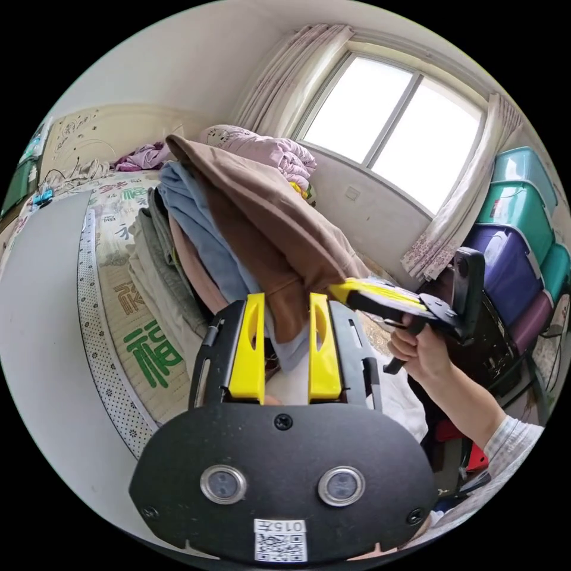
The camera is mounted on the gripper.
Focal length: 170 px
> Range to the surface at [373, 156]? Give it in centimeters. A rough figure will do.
Around 119 cm
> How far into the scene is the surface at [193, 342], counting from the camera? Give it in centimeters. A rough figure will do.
Around 24 cm
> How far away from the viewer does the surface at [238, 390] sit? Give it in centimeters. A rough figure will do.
Around 6 cm
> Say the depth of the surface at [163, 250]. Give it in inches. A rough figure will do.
Around 11 in
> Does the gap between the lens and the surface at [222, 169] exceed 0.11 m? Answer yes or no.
Yes
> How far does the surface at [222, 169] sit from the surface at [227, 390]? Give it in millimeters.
Around 324 mm
